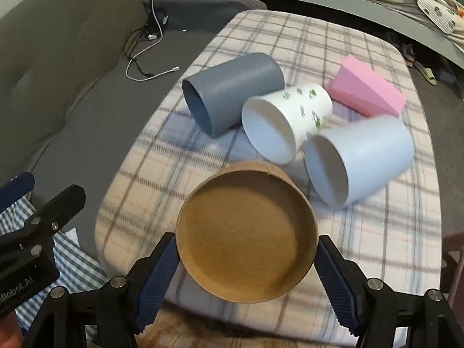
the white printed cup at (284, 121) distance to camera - 193 mm.
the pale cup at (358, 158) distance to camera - 167 mm.
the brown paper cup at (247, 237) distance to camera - 113 mm.
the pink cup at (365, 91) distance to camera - 240 mm.
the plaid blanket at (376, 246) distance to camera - 195 mm.
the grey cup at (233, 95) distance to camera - 216 mm.
